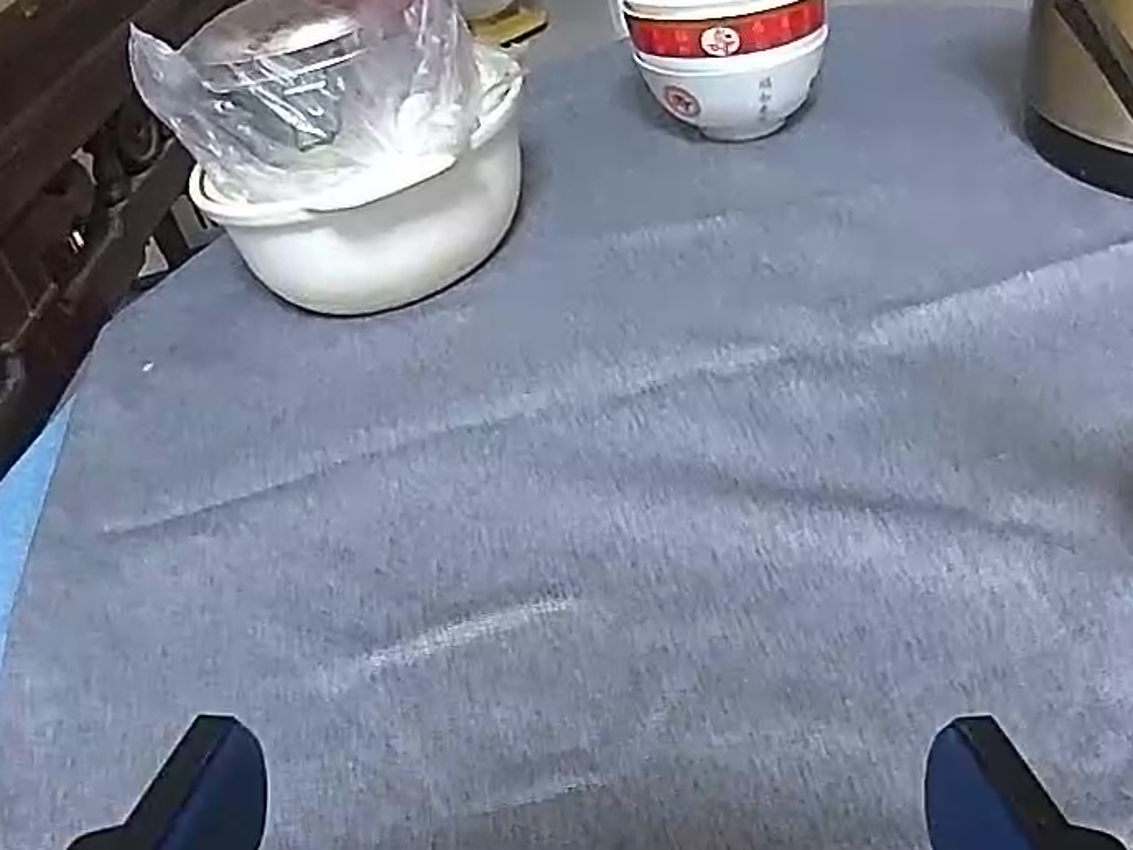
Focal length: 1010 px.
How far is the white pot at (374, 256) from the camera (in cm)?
51.9
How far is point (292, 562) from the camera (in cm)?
39.3
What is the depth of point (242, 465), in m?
0.45
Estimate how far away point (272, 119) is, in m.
0.43
